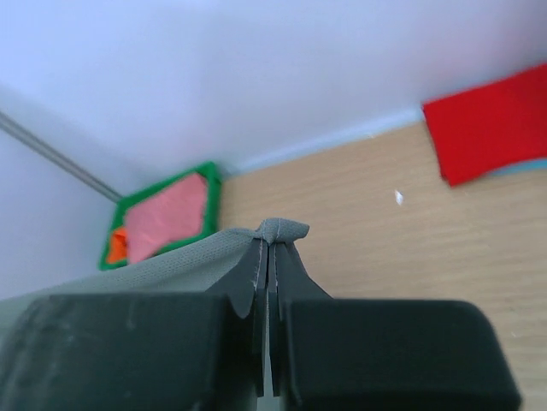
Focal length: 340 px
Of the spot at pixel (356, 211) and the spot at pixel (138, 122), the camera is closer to the spot at pixel (356, 211).
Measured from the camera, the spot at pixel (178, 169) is 98.7 centimeters away.
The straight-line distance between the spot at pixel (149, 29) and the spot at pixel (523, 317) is 79.7 centimeters.
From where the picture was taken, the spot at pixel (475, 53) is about 63.7 centimeters away.
